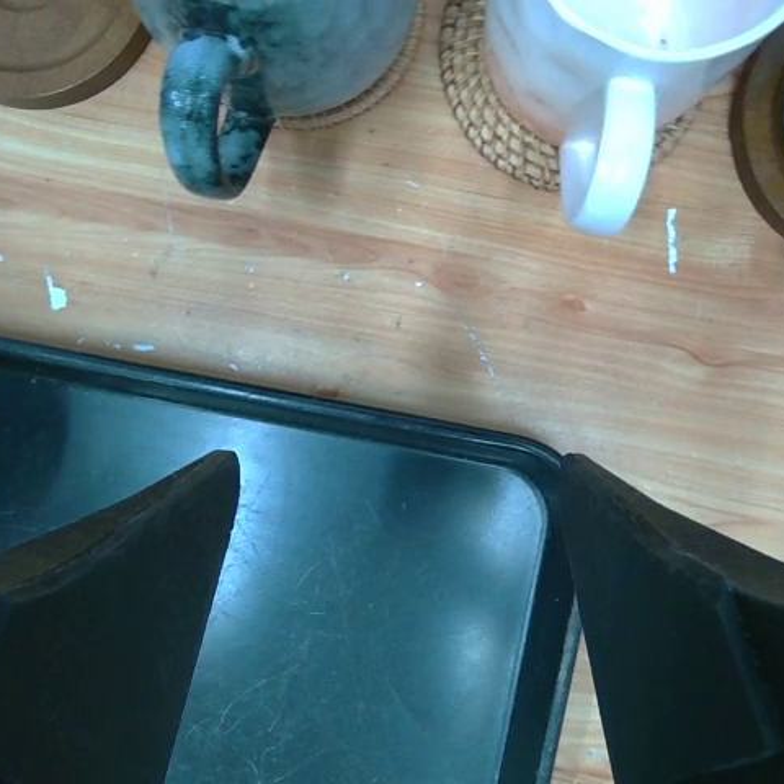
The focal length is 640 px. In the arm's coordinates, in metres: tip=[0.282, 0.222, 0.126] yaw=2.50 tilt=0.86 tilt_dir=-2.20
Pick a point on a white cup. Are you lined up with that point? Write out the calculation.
White cup: pixel (593, 74)
Going straight down, the gripper lands at: (408, 438)
Offset right in the image: about 0.054 m
Offset up in the image: about 0.106 m
Image right, in the arm's axes = (cos(yaw), sin(yaw)) = (cos(2.50), sin(2.50)) = (-0.801, 0.598)
Image up, in the arm's axes = (-sin(yaw), cos(yaw)) = (-0.598, -0.801)
Move = offset right * image right + offset up * image up = 0.054 * (-0.801, 0.598) + 0.106 * (-0.598, -0.801) = (-0.107, -0.053) m
New position = tip + move = (0.282, 0.222) + (-0.107, -0.053) = (0.175, 0.169) m
Length of the move = sqrt((-0.107)^2 + (-0.053)^2) = 0.119 m
Lined up (within 0.02 m)? 0.119 >= 0.02, so no
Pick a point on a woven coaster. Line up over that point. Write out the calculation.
Woven coaster: pixel (513, 147)
Going straight down, the gripper lands at: (408, 438)
Offset right in the image: about 0.042 m
Offset up in the image: about 0.115 m
Image right, in the arm's axes = (cos(yaw), sin(yaw)) = (cos(2.50), sin(2.50)) = (-0.801, 0.598)
Image up, in the arm's axes = (-sin(yaw), cos(yaw)) = (-0.598, -0.801)
Move = offset right * image right + offset up * image up = 0.042 * (-0.801, 0.598) + 0.115 * (-0.598, -0.801) = (-0.102, -0.067) m
New position = tip + move = (0.282, 0.222) + (-0.102, -0.067) = (0.180, 0.155) m
Length of the move = sqrt((-0.102)^2 + (-0.067)^2) = 0.122 m
Lined up before the move (within 0.02 m)? 0.122 >= 0.02, so no
